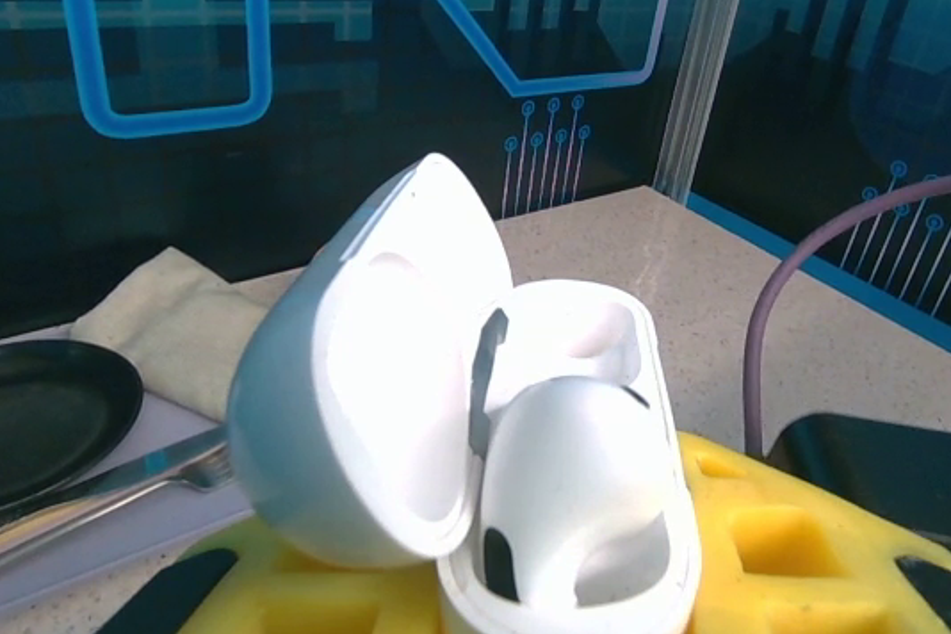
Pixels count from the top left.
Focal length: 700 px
The black plate at (59,398) is where the seated earbud needs to go. Does it have to move closer to the camera or farther from the camera?
=> farther
Using the charging case at (364,403) as the baseline, is the black plate at (59,398) farther from the camera or closer to it?
=> farther
Given the charging case at (364,403), is the seated earbud left or right of it in the image?
=> right
To bring the charging case at (364,403) to the black plate at (59,398), is the motion to the right or to the left in the image?
=> left
